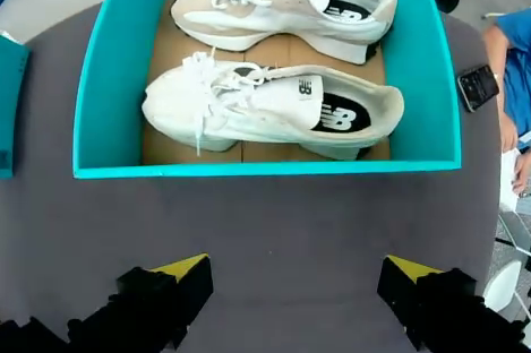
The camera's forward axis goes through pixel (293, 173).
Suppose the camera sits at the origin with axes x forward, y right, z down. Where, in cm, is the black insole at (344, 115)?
(27.1, 5.5, -6.7)
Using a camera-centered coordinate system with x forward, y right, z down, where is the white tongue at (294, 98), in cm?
(20.8, -0.3, -6.7)
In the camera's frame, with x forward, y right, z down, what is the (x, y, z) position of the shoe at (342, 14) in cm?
(26.6, 6.0, -21.4)
